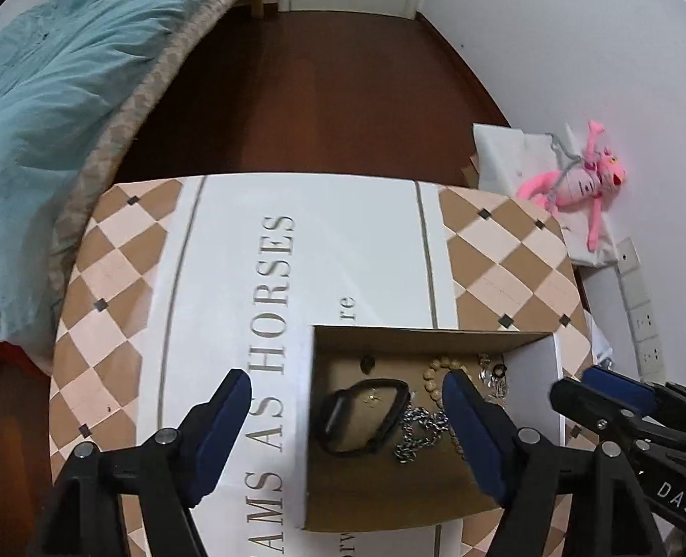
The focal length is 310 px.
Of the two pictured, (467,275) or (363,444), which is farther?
(467,275)

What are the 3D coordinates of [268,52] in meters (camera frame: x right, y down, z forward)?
(-0.366, -1.112, 1.202)

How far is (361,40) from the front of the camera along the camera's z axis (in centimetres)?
133.5

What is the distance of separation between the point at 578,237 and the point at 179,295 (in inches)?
34.51

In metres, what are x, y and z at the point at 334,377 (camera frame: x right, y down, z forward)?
(-0.006, 0.075, 0.229)

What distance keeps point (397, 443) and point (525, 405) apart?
108 mm

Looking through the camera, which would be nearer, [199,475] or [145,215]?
[199,475]

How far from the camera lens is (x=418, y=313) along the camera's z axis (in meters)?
0.259

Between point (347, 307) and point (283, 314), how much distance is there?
53 millimetres

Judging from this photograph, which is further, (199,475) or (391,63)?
(391,63)

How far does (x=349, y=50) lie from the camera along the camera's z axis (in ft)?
4.128

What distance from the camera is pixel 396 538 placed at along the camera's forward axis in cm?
17.9

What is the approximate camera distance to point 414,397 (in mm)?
227

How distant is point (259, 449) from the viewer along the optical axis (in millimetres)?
202

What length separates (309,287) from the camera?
259mm

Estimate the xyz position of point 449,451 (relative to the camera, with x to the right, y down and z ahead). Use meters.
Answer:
(0.086, 0.138, 0.212)

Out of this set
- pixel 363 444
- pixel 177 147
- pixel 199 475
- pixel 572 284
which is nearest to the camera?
pixel 199 475

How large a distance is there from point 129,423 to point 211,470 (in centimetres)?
19.7

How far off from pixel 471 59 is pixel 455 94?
0.264m

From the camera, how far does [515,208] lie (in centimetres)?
32.3

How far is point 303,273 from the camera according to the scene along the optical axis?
0.865ft

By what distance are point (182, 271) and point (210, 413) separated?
0.203m

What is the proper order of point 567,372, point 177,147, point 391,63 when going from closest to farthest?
point 567,372 → point 177,147 → point 391,63
